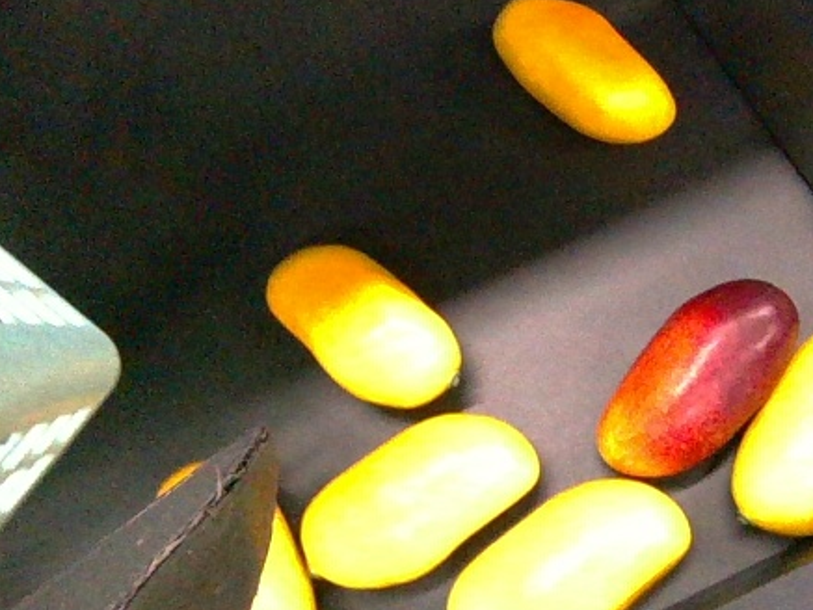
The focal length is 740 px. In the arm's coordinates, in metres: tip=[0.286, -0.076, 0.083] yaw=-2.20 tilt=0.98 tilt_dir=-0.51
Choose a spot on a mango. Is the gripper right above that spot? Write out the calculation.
Mango: pixel (707, 371)
Spot straight below the gripper: (634, 589)
Offset right in the image ≈ 0.040 m
Offset up in the image ≈ 0.095 m
Image right, in the arm's axes = (cos(yaw), sin(yaw)) = (cos(-2.20), sin(-2.20)) = (-0.589, -0.808)
Image up, in the arm's axes = (-sin(yaw), cos(yaw)) = (0.808, -0.589)
Move = offset right * image right + offset up * image up = 0.040 * (-0.589, -0.808) + 0.095 * (0.808, -0.589) = (0.053, -0.088) m
New position = tip + move = (0.286, -0.076) + (0.053, -0.088) = (0.339, -0.164) m
Length of the move = sqrt(0.053^2 + (-0.088)^2) = 0.103 m
Lined up (within 0.02 m)? 0.103 >= 0.02, so no
